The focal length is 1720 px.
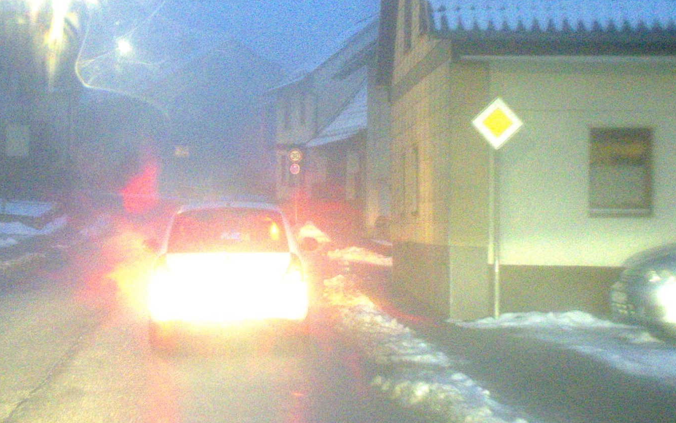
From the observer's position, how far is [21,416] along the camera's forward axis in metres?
12.0

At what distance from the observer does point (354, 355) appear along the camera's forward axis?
15795 millimetres

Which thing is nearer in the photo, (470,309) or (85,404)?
(85,404)

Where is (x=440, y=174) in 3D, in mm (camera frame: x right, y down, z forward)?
(1281, -465, 21452)

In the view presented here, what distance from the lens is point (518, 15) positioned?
18.5 metres

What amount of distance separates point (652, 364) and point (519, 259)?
16.5 ft

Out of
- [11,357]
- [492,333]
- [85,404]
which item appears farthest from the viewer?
[492,333]

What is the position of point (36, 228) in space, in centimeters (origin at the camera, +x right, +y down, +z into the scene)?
(-980, 55, 5571)

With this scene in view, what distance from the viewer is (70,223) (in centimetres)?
5671

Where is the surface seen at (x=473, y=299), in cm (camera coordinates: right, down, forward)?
(150, 97, 1903)

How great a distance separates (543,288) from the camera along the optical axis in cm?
1901

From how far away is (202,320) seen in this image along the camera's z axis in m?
16.0

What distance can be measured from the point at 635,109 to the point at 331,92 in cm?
5571

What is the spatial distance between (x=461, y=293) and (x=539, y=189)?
55.5 inches

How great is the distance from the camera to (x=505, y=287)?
1880 cm

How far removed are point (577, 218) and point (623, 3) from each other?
7.81 ft

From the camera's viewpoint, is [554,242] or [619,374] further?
[554,242]

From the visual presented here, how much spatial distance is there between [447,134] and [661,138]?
277cm

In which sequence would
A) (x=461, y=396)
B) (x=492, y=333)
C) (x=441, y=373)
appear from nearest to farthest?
(x=461, y=396)
(x=441, y=373)
(x=492, y=333)

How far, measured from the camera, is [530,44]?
60.4 ft

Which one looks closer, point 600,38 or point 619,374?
point 619,374

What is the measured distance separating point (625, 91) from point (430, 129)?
12.5ft

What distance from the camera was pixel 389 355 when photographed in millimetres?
15295
